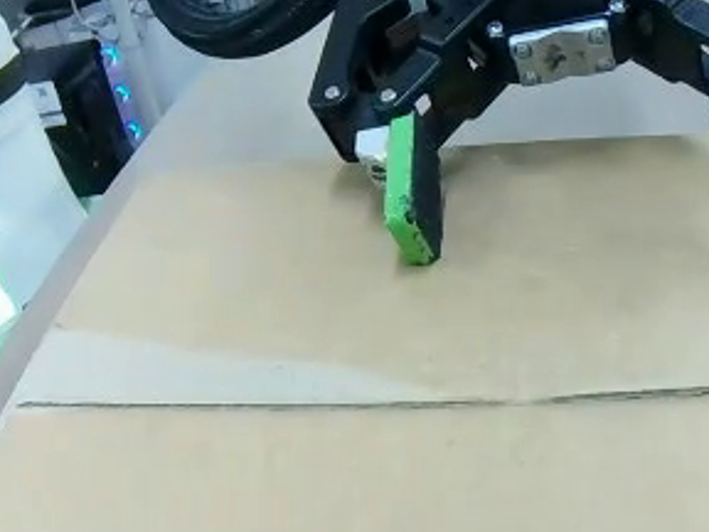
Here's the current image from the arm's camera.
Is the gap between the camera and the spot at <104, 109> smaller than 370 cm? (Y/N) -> Y
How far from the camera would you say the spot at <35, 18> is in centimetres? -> 335.3
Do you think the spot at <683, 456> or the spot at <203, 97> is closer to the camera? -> spot at <683, 456>
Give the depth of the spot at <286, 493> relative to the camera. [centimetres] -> 18.9
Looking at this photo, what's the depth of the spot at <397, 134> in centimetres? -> 25.4
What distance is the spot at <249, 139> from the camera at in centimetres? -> 57.7
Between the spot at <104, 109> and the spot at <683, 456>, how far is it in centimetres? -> 213.8
